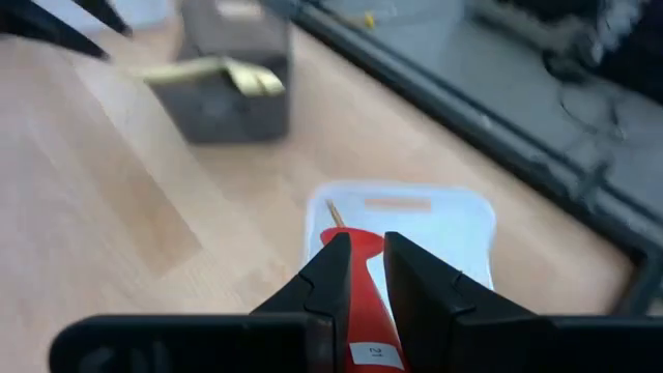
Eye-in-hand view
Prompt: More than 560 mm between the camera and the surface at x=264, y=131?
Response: Nope

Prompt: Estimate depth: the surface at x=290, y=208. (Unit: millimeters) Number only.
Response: 339

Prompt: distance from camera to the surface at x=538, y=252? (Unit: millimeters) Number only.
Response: 322

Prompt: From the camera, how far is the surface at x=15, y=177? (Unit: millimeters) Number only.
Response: 345

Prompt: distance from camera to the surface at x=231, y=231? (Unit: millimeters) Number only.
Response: 322

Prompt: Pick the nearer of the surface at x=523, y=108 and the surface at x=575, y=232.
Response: surface at x=575, y=232

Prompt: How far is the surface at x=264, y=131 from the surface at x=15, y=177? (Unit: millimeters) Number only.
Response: 263

